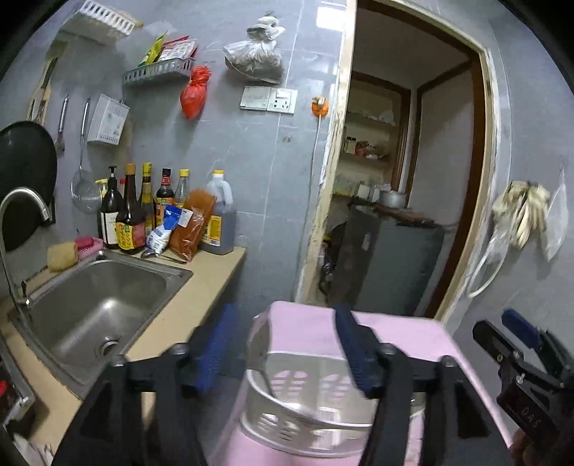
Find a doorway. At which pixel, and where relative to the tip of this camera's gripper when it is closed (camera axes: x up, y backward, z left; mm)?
(405, 179), offset (665, -1543, -1081)

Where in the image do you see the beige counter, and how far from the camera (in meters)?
(212, 280), 0.523 meters

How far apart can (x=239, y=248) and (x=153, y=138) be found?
0.532 meters

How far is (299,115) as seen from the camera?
1.950 feet

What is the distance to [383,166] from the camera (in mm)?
1846

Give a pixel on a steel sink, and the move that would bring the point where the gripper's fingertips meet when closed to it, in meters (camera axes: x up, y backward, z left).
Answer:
(100,308), offset (-0.136, -0.334, 0.537)

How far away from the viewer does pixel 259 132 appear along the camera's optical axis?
0.619 metres

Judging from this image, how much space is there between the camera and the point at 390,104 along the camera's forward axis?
1.609m

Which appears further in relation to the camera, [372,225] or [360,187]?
[360,187]

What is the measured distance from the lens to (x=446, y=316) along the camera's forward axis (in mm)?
807

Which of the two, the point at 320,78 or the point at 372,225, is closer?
the point at 320,78

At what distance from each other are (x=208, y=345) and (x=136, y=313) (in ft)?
1.950

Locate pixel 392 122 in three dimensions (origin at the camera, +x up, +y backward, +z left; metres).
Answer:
(1.173, -1.608, -1.000)

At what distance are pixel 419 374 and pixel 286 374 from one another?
0.168 m

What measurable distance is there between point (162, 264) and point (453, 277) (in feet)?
3.788

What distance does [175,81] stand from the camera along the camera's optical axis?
1.797 feet

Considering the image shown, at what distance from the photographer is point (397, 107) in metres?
1.559

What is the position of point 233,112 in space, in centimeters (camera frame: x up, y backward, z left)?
(44.0, -59.7, 16.0)

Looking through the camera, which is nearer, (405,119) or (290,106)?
(290,106)

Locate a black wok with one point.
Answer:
(25,179)

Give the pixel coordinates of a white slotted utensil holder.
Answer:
(305, 409)

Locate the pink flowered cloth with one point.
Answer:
[394,333]

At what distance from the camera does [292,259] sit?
76.3cm
